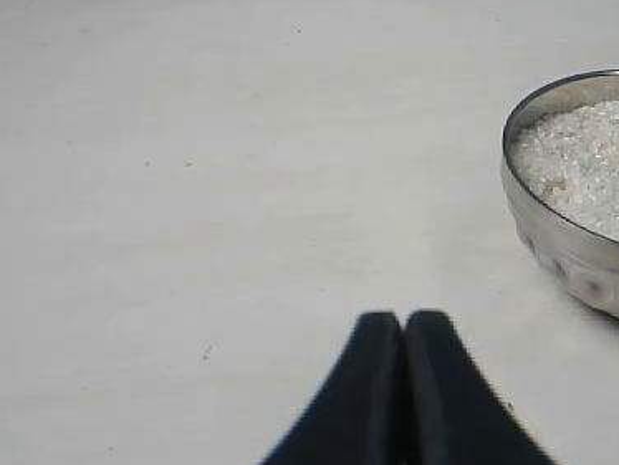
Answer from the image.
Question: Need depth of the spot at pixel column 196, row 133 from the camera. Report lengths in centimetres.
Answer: 45.9

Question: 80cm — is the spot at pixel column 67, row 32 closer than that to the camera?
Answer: yes

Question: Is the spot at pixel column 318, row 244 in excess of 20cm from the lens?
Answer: yes

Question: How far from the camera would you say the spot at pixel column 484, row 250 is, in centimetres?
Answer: 37.1

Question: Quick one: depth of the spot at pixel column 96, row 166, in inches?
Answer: 17.3

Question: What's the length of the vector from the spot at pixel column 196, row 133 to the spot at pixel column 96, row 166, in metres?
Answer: 0.055

